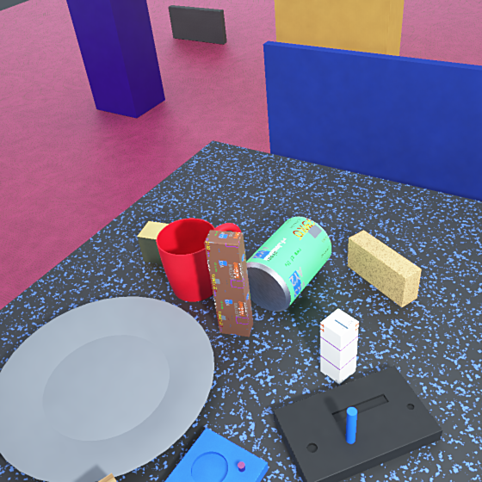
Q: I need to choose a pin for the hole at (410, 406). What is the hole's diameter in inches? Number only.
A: 0.3
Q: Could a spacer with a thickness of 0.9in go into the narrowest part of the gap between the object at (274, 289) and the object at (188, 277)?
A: yes
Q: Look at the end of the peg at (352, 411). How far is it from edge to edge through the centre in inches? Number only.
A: 0.3
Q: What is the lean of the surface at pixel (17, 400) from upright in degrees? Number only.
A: 76
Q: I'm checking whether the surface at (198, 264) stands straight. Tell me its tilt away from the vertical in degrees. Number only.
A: 2
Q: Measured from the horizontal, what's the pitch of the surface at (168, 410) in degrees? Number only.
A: 17
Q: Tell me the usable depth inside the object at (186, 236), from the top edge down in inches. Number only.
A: 3.0
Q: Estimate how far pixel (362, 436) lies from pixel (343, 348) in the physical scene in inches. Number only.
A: 3.3
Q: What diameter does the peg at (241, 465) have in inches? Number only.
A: 0.3
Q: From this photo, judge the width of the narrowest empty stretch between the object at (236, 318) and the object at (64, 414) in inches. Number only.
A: 0.7
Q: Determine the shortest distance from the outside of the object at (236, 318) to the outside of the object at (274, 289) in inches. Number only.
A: 1.0
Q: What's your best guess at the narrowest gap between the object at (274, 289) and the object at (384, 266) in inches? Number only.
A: 0.9
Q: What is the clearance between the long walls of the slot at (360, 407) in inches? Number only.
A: 0.4
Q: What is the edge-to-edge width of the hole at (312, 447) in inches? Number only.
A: 0.4
